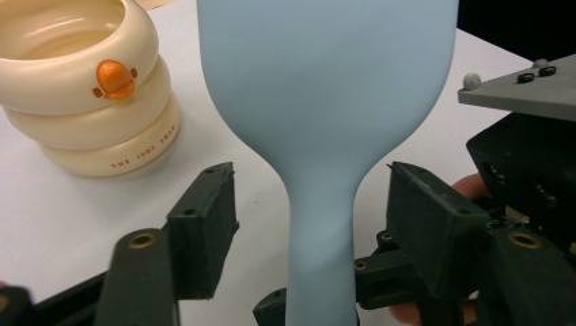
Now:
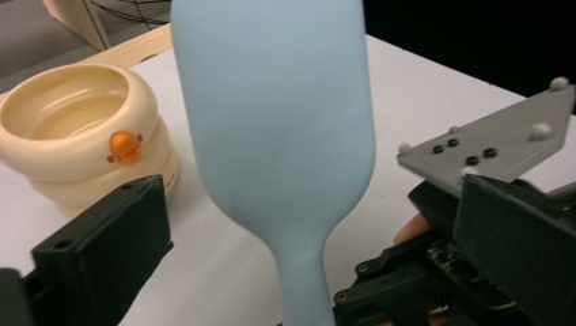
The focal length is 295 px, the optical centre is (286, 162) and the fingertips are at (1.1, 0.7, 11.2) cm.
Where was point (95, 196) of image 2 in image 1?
[84, 139]
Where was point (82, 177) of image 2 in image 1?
[63, 111]
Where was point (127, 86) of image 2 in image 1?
[123, 13]
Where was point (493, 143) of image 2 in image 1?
out of view
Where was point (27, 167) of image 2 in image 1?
[3, 94]
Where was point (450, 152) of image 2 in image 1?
[546, 80]
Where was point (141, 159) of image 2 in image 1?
[136, 100]
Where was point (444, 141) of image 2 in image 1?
[534, 71]
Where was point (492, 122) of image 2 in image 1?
out of view
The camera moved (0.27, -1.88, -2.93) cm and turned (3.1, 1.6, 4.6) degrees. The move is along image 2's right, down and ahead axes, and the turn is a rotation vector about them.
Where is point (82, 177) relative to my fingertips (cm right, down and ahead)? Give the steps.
In image 1: (63, 111)
Lens distortion: small
Corrected for the turn = (63, 111) rotated by (-3.1, -1.6, -4.6) degrees = (48, 145)
Parallax in x = 48 - 82 = -34 px
Pixels from centre = 48 - 286 = -238 px
Depth = (focal length · move right - pixels from centre · move ahead) / parallax = (295 · 0.27 - (-238) · (-2.93)) / (-34) = (79.65 - 697.34) / (-34) = -617.69 / (-34) = 18.2 cm
Right of the camera ≈ -12.8 cm
Down from the camera ≈ 0.9 cm
Offset = (right, down, depth) - fingertips = (-12.8, 0.9, 18.2) - (1.1, 0.7, 11.2) = (-13.9, 0.2, 7.0) cm
If I closed now, would that point be between the fingertips? no
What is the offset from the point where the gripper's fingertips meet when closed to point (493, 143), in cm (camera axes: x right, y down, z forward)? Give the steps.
In image 1: out of view, so can't triangulate
Depth by eye ≈ 11.1 cm
Right of the camera = (x - centre x) · depth / focal length = (493 - 286) · 11.1 / 295 = 7.8 cm
Down from the camera = (y - centre y) · depth / focal length = (143 - 162) · 11.1 / 295 = -0.7 cm
Offset = (right, down, depth) - fingertips = (7.8, -0.7, 11.1) - (1.1, 0.7, 11.2) = (6.7, -1.4, -0.1) cm
If I closed now, would that point be between the fingertips? no
